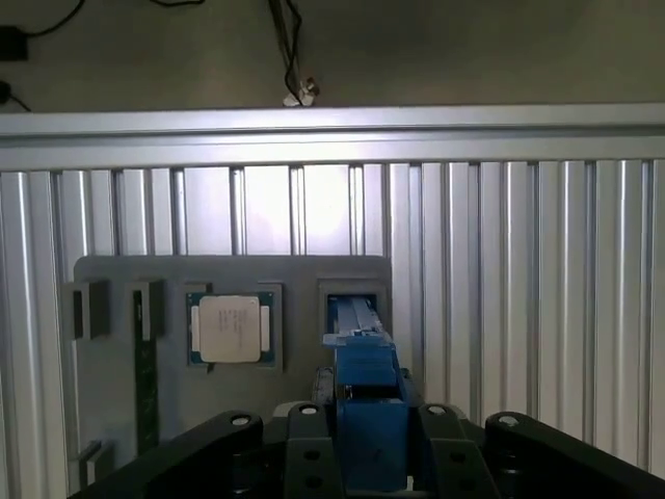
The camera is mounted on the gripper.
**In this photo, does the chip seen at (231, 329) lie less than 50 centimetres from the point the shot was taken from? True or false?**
true

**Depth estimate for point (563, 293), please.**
27.8 centimetres from the camera.

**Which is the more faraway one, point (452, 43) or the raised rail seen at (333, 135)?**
The more distant is point (452, 43).

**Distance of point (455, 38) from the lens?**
I'd say 108.0 centimetres.

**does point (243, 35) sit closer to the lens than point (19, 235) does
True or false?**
false

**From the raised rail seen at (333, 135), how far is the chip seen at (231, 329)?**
Just about 14.1 centimetres.

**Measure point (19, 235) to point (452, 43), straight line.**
approx 111.5 centimetres

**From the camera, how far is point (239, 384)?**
27.0 centimetres.

